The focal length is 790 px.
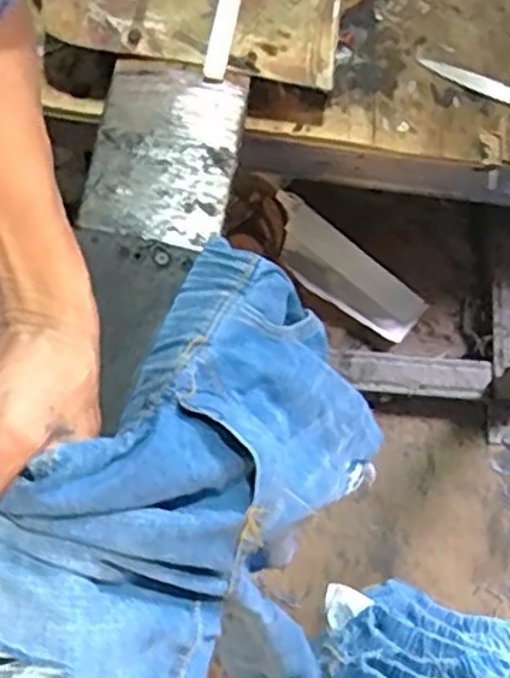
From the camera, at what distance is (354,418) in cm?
53.9

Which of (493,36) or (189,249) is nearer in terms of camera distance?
(189,249)

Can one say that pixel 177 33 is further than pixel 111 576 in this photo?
Yes

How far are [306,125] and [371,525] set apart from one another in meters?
0.904

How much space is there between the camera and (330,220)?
1433 millimetres

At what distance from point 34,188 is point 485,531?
1.160 metres

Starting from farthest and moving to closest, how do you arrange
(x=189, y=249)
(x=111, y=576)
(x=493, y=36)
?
(x=493, y=36)
(x=189, y=249)
(x=111, y=576)

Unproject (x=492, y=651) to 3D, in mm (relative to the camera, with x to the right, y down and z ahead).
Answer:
(296, 387, 976)

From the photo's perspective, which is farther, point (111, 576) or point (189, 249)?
point (189, 249)

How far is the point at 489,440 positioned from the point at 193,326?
103.4 cm

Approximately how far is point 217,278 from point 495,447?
102.1 centimetres

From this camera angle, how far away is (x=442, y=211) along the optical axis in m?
1.396

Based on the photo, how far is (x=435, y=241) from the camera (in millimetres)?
1414

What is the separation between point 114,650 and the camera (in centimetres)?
39.4

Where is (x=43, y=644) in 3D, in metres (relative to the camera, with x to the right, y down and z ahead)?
(-0.094, 0.137, 0.373)

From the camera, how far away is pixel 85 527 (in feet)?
1.249

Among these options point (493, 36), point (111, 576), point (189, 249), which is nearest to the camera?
point (111, 576)

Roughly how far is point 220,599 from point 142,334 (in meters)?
0.166

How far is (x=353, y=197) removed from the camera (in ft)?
4.698

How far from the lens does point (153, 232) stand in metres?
0.526

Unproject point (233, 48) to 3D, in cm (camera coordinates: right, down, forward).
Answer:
(-1.5, -20.6, 55.7)

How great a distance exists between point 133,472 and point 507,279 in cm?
112.7

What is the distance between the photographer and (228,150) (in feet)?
1.794
